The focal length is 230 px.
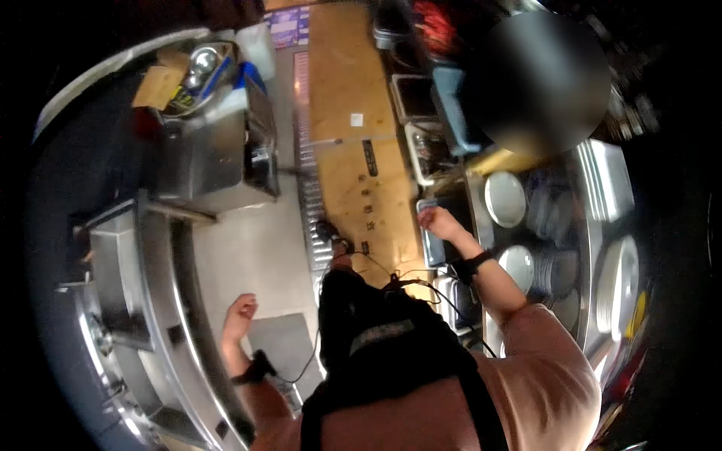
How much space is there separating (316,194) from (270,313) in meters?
0.81

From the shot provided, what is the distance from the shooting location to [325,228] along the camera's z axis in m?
1.40

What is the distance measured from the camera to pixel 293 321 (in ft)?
4.29

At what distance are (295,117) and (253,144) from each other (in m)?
0.55

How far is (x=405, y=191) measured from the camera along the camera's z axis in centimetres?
145.4

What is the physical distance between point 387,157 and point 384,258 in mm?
650

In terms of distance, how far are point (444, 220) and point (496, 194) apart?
0.51m

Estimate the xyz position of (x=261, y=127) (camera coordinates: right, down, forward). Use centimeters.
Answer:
(-70.4, -61.2, 123.1)

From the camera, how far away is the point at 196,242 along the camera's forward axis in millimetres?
1165

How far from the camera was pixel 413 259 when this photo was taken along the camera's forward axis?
134.9cm

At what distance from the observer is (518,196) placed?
845 mm

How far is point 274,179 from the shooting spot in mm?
1269

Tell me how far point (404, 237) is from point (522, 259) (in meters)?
0.74

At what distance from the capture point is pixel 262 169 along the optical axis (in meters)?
1.23

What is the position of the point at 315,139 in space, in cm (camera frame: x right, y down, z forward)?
(-40.3, -58.5, 146.2)

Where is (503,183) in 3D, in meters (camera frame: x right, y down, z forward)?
(0.545, -0.178, 0.855)

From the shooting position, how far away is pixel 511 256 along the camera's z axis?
2.397ft
